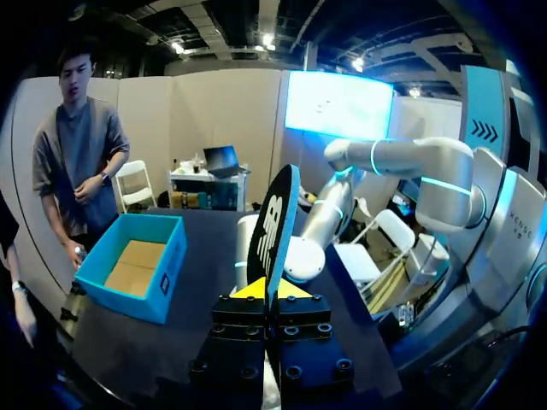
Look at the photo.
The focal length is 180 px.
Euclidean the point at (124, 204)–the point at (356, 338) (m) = 2.433
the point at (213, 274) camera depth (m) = 0.580
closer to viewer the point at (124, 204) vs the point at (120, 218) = point at (120, 218)
